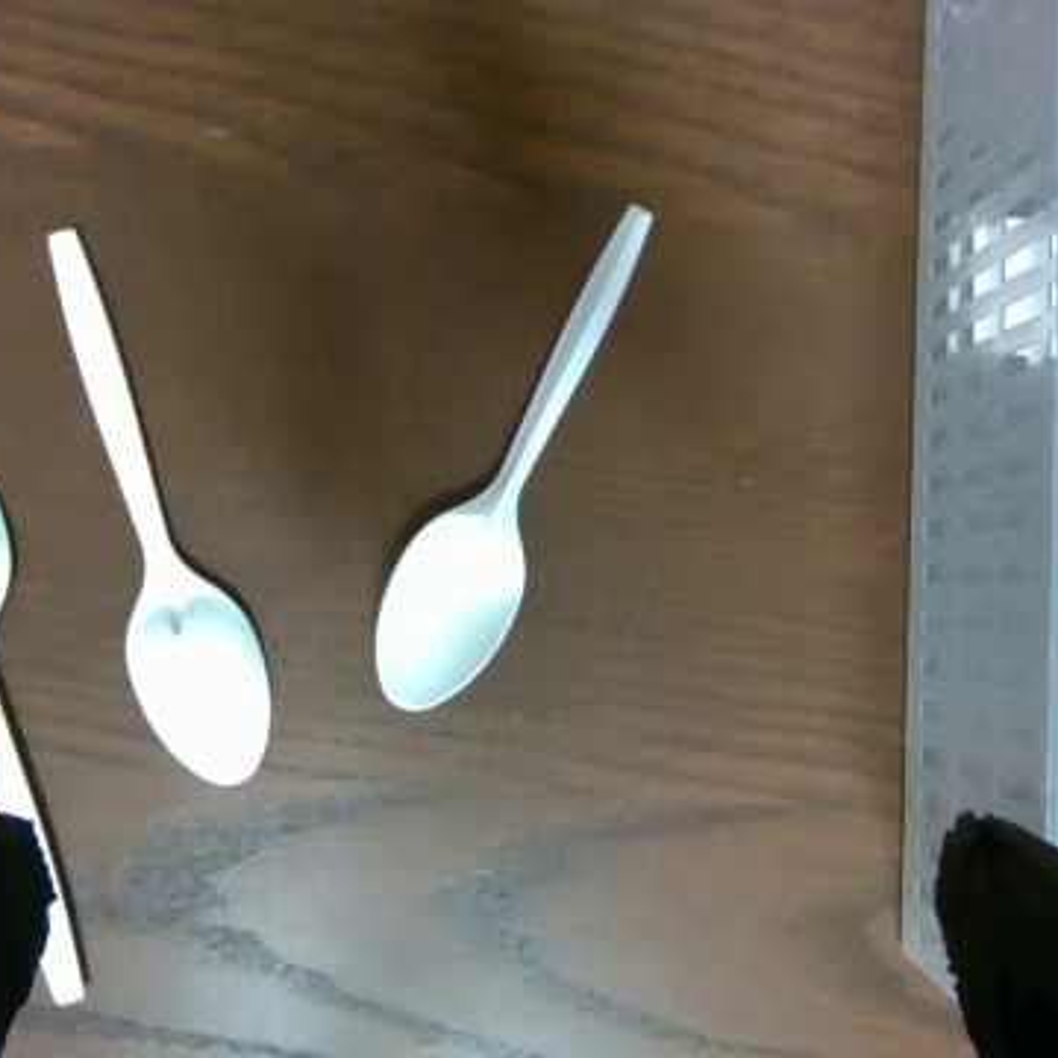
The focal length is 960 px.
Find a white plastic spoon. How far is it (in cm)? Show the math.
Pixel: (192, 645)
Endpoints: (65, 229), (232, 784)
Span in pixels = sqrt((232 - 65)^2 + (784 - 229)^2) = 580 px
Real span ≈ 17.2 cm
Depth = focal length * real span / span in pixels = 960 * 17.2 / 580 = 28.5 cm
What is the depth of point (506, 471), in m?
0.287
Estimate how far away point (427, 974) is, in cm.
28.2
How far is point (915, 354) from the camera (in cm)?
30.5
